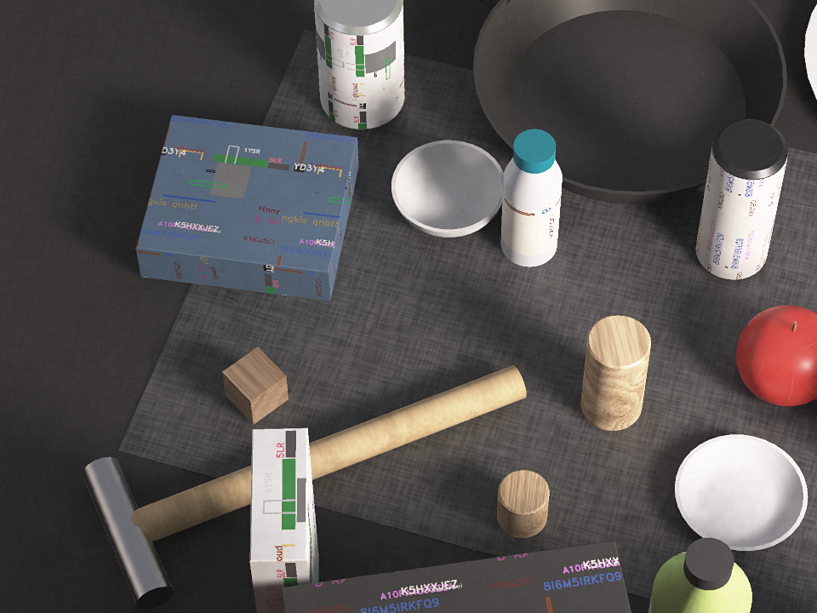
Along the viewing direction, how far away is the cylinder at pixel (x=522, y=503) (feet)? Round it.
5 ft
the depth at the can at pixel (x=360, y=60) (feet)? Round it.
6 ft
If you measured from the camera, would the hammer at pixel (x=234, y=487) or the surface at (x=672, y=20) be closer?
the hammer at pixel (x=234, y=487)
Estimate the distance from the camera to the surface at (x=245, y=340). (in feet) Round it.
6 ft
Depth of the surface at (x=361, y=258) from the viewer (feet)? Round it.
6 ft
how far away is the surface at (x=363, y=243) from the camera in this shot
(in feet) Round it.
6 ft
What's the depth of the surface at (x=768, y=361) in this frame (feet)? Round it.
5 ft
